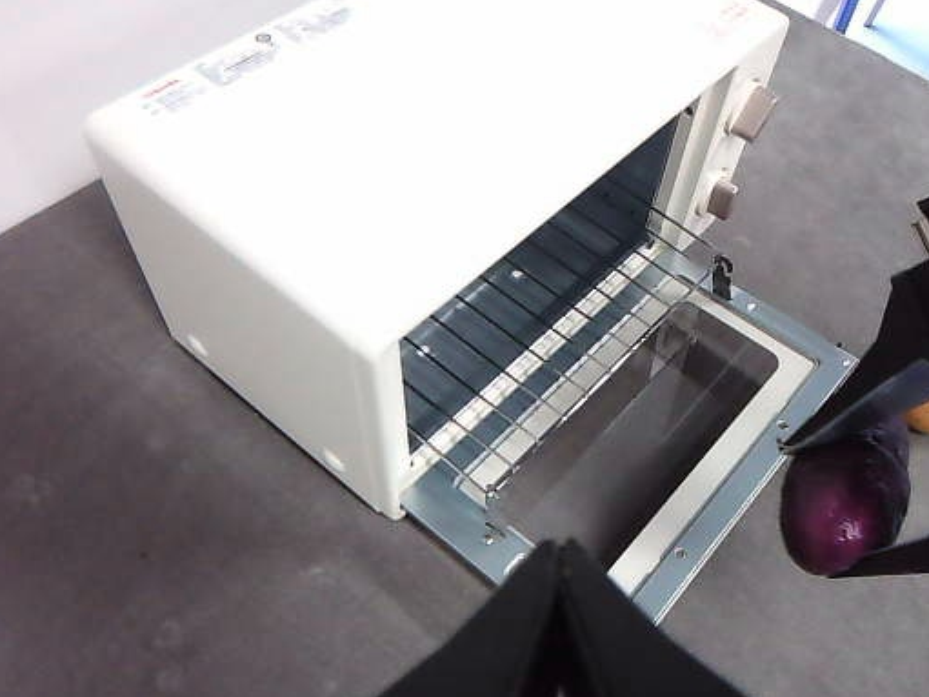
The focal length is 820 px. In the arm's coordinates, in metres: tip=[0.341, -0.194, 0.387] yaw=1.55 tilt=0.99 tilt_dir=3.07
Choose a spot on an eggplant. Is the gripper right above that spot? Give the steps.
Eggplant: pixel (848, 499)
Spot straight below the gripper: below the picture
Error right in the picture ~ 0.116 m
Error up in the picture ~ 0.102 m
Picture right, in the arm's axes = (cos(yaw), sin(yaw)) = (cos(1.55), sin(1.55)) = (0.021, 1.000)
Picture up, in the arm's axes = (-sin(yaw), cos(yaw)) = (-1.000, 0.021)
Move = error right * picture right + error up * picture up = 0.116 * (0.021, 1.000) + 0.102 * (-1.000, 0.021) = (-0.100, 0.118) m
Goal = tip + move = (0.341, -0.194) + (-0.100, 0.118) = (0.241, -0.076) m
Length of the move = sqrt((-0.100)**2 + 0.118**2) = 0.155 m
Lined up (within 0.02 m)? 0.155 >= 0.02, so no
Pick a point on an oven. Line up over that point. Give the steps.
Oven: pixel (364, 128)
Spot straight below the gripper: below the picture
Error right in the picture ~ -0.087 m
Error up in the picture ~ 0.308 m
Picture right, in the arm's axes = (cos(yaw), sin(yaw)) = (cos(1.55), sin(1.55)) = (0.021, 1.000)
Picture up, in the arm's axes = (-sin(yaw), cos(yaw)) = (-1.000, 0.021)
Move = error right * picture right + error up * picture up = -0.087 * (0.021, 1.000) + 0.308 * (-1.000, 0.021) = (-0.310, -0.081) m
Goal = tip + move = (0.341, -0.194) + (-0.310, -0.081) = (0.031, -0.275) m
Length of the move = sqrt((-0.310)**2 + (-0.081)**2) = 0.320 m
Lined up before the move (within 0.02 m)? 0.320 >= 0.02, so no
